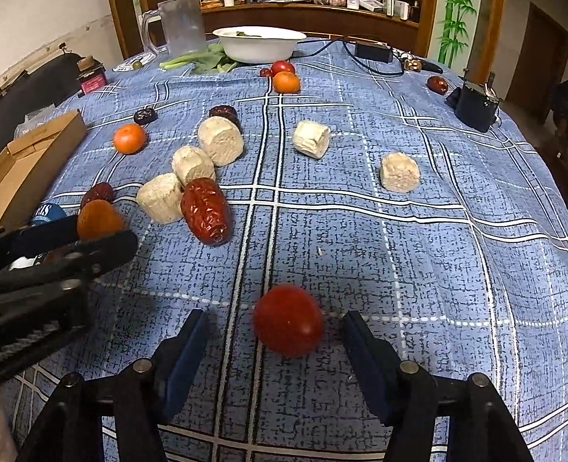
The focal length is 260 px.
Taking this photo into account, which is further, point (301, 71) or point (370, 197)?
point (301, 71)

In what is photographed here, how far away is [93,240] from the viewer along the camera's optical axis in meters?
0.102

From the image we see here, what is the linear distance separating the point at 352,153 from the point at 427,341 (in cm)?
15.6

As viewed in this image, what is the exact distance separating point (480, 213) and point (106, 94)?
557 mm

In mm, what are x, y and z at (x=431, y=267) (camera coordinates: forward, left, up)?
(140, -91, -21)

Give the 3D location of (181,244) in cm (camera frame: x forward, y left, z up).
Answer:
(15.2, 6.3, -0.8)

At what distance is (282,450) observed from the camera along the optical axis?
83 mm

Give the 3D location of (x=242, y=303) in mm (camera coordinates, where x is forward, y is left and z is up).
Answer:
(130, 21, -37)

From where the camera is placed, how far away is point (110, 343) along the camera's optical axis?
0.362 feet

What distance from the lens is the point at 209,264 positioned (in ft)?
0.475

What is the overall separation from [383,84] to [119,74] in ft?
1.802

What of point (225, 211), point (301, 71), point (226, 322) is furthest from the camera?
point (301, 71)

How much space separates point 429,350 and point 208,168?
175 millimetres

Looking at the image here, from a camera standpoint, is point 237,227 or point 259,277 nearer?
point 259,277

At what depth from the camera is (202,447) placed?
0.270 ft

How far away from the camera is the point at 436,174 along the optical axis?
7.82 inches

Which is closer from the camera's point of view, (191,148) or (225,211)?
(225,211)

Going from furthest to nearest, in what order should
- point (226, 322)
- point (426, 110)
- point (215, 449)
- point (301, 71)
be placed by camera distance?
point (301, 71), point (426, 110), point (226, 322), point (215, 449)

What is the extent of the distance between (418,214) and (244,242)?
119 millimetres

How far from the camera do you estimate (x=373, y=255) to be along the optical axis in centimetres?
14.4

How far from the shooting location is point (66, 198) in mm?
183

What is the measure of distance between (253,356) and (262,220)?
0.083 metres

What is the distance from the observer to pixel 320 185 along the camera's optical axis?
0.182m
